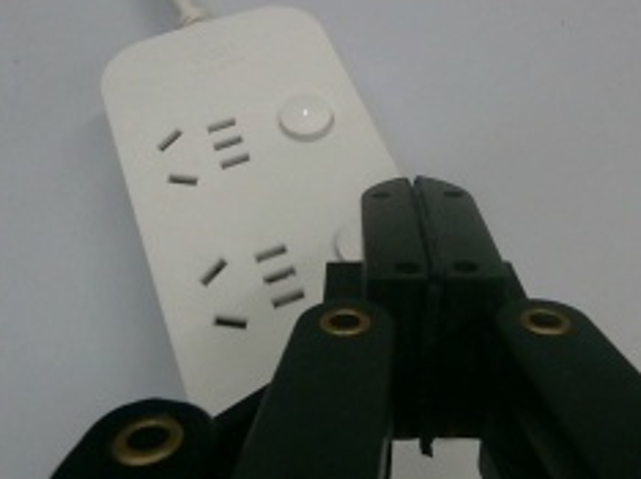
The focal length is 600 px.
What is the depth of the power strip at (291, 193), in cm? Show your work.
Physical size ≈ 6.8 cm
Edges: (140, 237), (392, 164)
Apparent size = sqrt((392 - 140)^2 + (237 - 164)^2) = 262 px
Depth = focal length * physical size / apparent size = 600 * 6.8 / 262 = 15.6 cm
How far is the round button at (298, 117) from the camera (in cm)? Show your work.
Physical size ≈ 1.5 cm
Edges: (278, 117), (332, 117)
Apparent size = 332 - 278 = 54 px
Depth = focal length * physical size / apparent size = 600 * 1.5 / 54 = 16.7 cm
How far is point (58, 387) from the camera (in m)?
0.160
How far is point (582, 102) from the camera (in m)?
0.209
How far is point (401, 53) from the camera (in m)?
0.220
